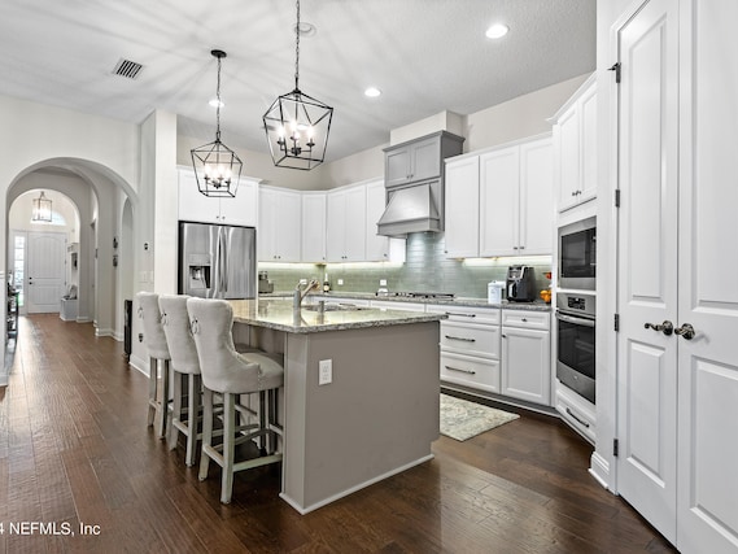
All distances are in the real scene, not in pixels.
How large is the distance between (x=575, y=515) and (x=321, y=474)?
1.27 metres

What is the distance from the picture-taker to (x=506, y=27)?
3.37 metres

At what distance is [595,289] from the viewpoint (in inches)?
107

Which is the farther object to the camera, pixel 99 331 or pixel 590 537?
pixel 99 331

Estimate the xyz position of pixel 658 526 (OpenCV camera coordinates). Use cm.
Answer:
(131, 113, 197)

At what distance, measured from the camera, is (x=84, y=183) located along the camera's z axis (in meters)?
9.96

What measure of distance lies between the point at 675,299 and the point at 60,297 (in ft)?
48.6

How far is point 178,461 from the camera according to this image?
2757 millimetres

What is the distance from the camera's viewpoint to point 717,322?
5.38 ft

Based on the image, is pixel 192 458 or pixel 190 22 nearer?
pixel 192 458

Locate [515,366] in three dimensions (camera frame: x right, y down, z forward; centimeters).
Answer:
(130, 80, 387)

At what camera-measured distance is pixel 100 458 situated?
2764 millimetres

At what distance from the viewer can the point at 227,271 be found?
18.7ft

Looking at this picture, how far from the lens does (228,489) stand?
2247 mm

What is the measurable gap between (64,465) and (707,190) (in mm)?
3631

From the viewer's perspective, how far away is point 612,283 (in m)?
2.38

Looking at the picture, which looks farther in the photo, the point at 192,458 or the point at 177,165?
the point at 177,165

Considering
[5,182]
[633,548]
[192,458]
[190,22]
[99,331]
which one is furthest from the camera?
[99,331]

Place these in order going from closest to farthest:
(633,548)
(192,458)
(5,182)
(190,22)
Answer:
(633,548), (192,458), (190,22), (5,182)

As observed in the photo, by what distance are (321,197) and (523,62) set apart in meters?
3.64

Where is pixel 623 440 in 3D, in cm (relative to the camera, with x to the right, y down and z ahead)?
(133, 86, 228)

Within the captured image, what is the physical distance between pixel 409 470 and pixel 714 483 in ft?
4.93

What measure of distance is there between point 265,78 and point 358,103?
108cm
